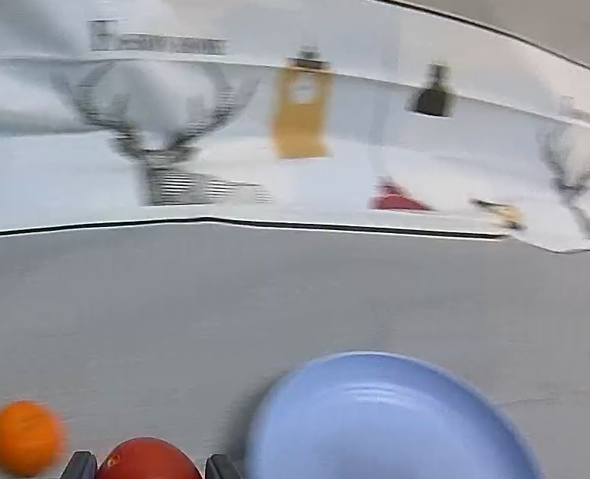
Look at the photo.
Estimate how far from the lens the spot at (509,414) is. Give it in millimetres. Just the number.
388
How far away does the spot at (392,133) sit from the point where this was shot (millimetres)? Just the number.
642
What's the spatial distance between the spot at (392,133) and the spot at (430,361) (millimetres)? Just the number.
314
